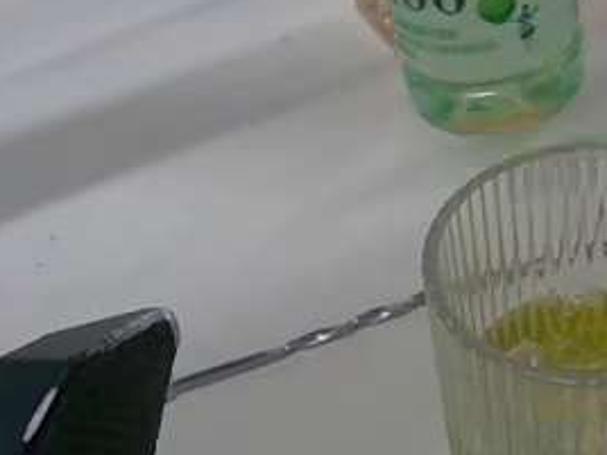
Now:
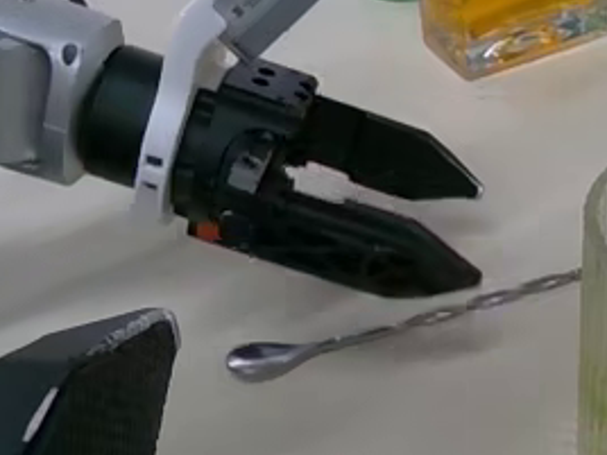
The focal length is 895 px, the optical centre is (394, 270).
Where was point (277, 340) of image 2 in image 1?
hidden
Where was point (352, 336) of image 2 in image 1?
[226, 357]
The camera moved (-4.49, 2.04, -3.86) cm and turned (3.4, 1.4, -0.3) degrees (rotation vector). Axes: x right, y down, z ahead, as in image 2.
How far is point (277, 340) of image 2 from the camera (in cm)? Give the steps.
Match in image 1: hidden, so can't triangulate
Depth by eye ≈ 31.8 cm
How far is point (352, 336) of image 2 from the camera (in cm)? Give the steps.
Match in image 1: (226, 357)
Lens distortion: small
Corrected for the turn = (226, 357) rotated by (-3.4, -1.4, 0.3) degrees = (201, 411)
Shift in x = 201 - 352 = -151 px
Pixels from centre = 201 - 394 = -193 px
Depth = (focal length * move right - pixels from centre * move ahead) / shift = (895 * (-4.49) - (-193) * (-3.86)) / (-151) = (-4018.55 - 744.98) / (-151) = -4763.53 / (-151) = 31.5 cm
